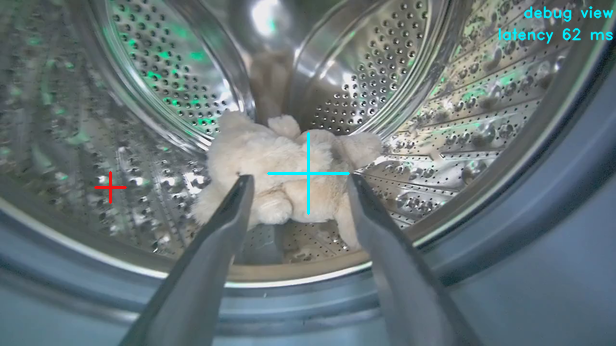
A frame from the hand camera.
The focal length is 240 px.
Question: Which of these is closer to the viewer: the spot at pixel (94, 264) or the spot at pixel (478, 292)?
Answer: spot at pixel (478, 292)

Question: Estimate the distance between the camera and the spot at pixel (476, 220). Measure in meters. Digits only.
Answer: 0.125

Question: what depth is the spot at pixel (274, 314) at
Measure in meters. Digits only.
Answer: 0.154

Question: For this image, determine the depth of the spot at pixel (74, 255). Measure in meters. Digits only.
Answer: 0.138

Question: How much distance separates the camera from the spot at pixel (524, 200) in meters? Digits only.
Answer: 0.106

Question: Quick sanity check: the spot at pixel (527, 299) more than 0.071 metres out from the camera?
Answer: Yep.

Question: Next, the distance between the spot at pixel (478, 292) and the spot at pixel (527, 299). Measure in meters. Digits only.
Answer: 0.020

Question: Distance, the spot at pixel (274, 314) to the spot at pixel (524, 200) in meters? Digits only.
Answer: 0.156

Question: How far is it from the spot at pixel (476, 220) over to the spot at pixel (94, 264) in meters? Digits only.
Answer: 0.229

